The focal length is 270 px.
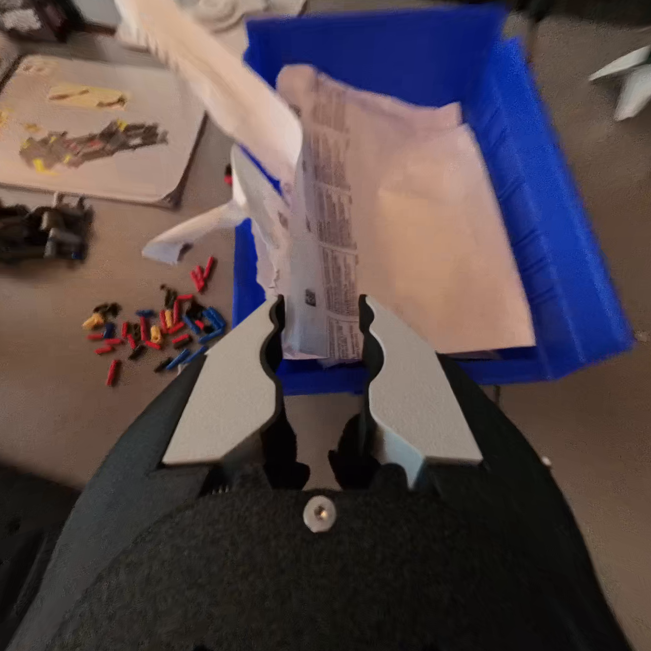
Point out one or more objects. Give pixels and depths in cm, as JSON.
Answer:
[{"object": "printed paper bag", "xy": [327, 246], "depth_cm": 21.8}]

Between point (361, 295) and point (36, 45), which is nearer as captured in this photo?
point (361, 295)

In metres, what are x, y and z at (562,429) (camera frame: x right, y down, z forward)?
(0.198, 0.087, 0.228)

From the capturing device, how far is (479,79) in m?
0.25

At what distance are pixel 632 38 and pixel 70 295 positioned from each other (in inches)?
28.81

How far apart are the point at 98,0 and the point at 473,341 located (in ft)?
2.15

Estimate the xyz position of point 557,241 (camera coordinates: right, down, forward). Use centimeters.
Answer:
(15.4, -5.6, 18.1)

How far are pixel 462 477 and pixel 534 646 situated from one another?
0.081ft

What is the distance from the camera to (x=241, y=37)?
1.167 feet

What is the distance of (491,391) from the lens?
0.24m

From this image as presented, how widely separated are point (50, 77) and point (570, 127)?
628mm

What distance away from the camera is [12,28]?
34.6 cm

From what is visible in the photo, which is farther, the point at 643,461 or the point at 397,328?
the point at 643,461

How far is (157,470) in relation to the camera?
0.198 ft

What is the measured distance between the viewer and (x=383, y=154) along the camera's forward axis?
0.852 feet

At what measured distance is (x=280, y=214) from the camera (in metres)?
0.15

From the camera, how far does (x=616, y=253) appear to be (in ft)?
0.89

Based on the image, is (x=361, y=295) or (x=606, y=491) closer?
(x=361, y=295)
